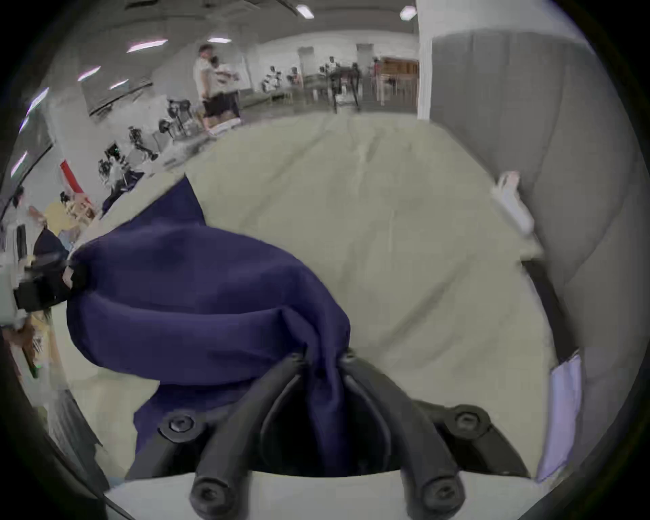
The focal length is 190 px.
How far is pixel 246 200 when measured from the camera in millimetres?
292

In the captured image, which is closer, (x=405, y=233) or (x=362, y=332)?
(x=362, y=332)

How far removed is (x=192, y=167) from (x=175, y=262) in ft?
1.713

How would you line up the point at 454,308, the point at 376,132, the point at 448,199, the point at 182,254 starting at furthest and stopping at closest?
1. the point at 376,132
2. the point at 448,199
3. the point at 182,254
4. the point at 454,308

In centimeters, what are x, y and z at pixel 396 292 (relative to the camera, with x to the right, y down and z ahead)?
(6.8, 3.0, 17.2)

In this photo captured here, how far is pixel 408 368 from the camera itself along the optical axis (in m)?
0.132

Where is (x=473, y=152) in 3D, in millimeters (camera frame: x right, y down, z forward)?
(392, -285, 354)

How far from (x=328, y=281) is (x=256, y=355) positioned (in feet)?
0.311

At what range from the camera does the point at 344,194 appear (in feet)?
0.874

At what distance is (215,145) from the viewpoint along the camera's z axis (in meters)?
0.602

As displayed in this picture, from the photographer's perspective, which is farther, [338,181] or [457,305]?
[338,181]

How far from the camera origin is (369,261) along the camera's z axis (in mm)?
195

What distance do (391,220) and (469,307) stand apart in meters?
0.135

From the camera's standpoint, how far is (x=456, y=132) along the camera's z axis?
45.7cm

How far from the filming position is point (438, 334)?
143 mm

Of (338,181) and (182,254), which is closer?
(182,254)

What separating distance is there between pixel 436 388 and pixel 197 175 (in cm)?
63.8

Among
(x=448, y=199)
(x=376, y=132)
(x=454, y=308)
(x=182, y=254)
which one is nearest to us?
(x=454, y=308)

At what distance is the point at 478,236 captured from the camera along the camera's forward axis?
19.7 centimetres

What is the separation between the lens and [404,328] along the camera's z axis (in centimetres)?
15.1

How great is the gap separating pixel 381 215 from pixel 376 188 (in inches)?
2.48

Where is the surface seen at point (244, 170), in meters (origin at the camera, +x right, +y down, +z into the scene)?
(-0.179, -0.201, 0.373)

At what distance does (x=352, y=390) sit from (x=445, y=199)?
0.284m
